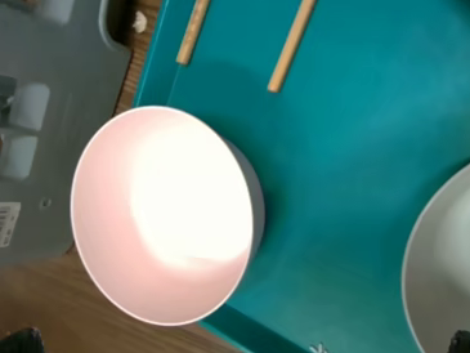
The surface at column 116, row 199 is 26 millimetres above the table.
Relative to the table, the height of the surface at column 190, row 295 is 33 millimetres.
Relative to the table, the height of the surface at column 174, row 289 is 31 millimetres.
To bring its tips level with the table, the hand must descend 146 millimetres.
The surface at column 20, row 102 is 60 millimetres above the table.
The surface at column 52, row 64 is 46 millimetres above the table.
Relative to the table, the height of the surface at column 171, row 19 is 0 millimetres.
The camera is 227 millimetres above the table.
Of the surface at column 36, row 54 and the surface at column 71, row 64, the surface at column 36, row 54 is higher.
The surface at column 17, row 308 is 0 millimetres above the table.
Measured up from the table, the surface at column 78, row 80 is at 27 millimetres.
